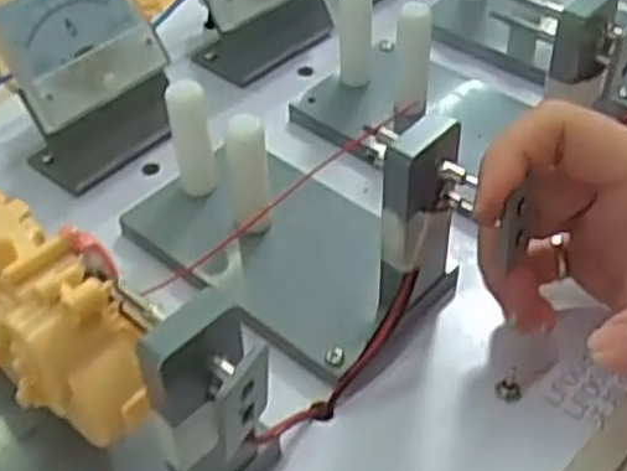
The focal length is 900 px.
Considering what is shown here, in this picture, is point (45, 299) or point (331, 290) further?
point (331, 290)

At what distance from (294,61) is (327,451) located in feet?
0.711

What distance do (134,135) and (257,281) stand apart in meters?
0.088

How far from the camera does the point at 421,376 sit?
1.039 ft

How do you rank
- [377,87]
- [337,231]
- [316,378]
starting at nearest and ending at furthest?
[316,378], [337,231], [377,87]

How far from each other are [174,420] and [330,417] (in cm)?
7.9

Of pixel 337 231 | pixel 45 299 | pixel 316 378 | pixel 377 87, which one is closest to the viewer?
pixel 45 299

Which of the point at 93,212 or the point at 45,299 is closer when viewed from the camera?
the point at 45,299

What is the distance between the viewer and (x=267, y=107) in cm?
42.0

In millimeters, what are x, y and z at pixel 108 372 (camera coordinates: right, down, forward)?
(-56, 37, 247)

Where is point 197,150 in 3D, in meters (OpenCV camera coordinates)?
(-0.046, -0.034, 0.360)

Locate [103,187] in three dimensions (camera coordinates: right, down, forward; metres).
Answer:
(-0.091, -0.021, 0.391)

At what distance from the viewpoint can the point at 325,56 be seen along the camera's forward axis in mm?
452

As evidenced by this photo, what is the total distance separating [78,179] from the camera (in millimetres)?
393

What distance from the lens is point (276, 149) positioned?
0.422m

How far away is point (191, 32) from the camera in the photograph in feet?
1.578

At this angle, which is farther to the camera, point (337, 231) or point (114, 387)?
point (337, 231)

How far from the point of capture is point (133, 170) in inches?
15.69

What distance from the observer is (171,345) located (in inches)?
8.88

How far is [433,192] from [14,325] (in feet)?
0.437

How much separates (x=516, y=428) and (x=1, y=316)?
168 millimetres

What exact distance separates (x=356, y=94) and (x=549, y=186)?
0.536ft

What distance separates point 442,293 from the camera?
336mm
